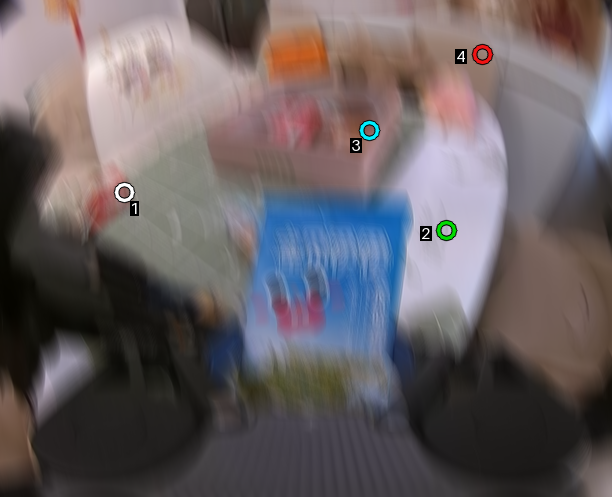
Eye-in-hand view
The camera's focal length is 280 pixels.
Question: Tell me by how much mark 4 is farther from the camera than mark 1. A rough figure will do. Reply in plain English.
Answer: Mark 4 sits deeper in the scene than mark 1, by 13 inches.

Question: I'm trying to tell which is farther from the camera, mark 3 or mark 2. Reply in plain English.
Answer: Between mark 3 and mark 2, the one lying at greater depth is mark 3.

